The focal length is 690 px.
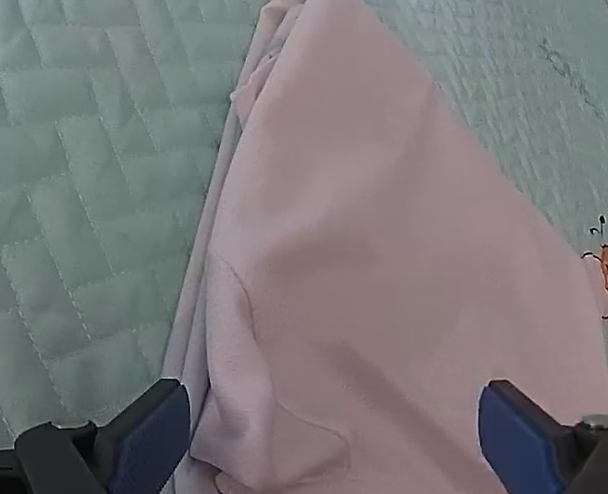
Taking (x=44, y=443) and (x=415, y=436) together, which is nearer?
(x=44, y=443)

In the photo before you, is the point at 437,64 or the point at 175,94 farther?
the point at 437,64

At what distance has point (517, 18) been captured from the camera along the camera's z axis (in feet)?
1.62

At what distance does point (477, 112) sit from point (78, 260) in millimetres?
266

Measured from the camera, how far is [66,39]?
0.17m

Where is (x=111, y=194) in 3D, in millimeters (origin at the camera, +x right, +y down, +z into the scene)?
(-48, -13, 165)

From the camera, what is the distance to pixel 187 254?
0.586ft

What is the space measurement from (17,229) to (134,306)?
34 mm

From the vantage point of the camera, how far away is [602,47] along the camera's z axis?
719mm

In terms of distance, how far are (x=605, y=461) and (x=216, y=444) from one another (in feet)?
0.30

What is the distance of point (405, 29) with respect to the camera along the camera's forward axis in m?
0.33

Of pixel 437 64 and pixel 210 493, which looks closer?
pixel 210 493

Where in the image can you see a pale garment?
(372, 247)

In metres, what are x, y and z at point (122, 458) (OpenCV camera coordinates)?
(-0.028, 0.032, 0.097)

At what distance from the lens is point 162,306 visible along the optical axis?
0.17 metres

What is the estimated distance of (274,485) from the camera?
0.16 metres

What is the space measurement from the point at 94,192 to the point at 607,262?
1.321 ft

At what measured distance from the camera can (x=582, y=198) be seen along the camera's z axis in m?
0.46
